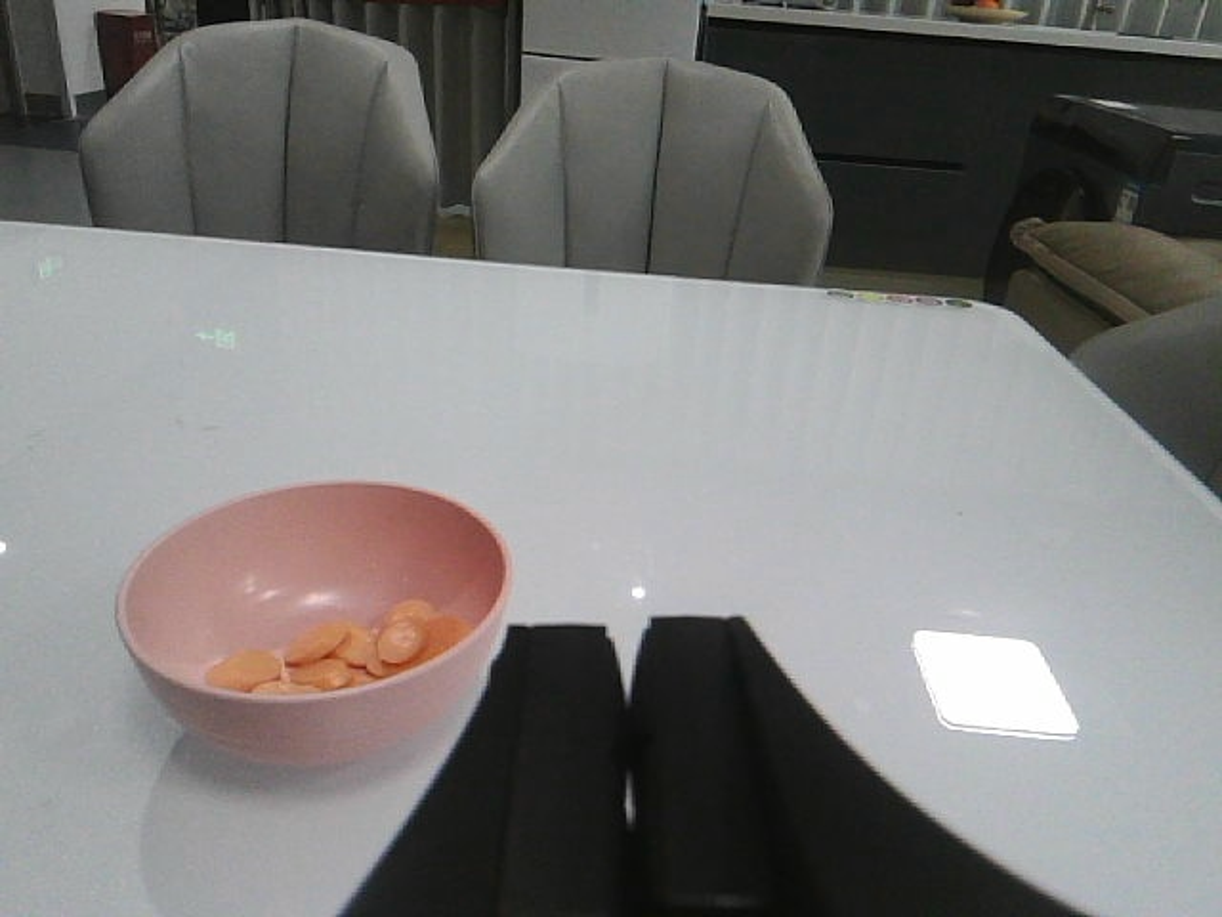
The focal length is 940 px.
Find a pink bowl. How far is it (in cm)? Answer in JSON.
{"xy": [291, 558], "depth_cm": 38.8}
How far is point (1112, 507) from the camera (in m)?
0.55
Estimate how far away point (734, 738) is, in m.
0.10
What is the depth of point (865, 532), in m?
0.50
